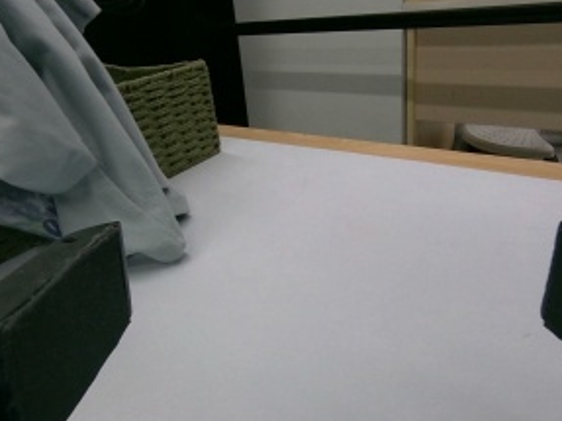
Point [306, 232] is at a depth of 367 millimeters.
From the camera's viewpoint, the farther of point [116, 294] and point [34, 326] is point [116, 294].
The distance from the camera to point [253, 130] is 718 millimeters.
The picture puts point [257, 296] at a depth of 297 millimeters.
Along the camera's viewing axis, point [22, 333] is 63 millimeters out.
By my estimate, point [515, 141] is 1794 millimeters from the camera.
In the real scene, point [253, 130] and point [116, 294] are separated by 647 millimeters, point to point.
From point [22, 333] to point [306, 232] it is 310 millimeters.
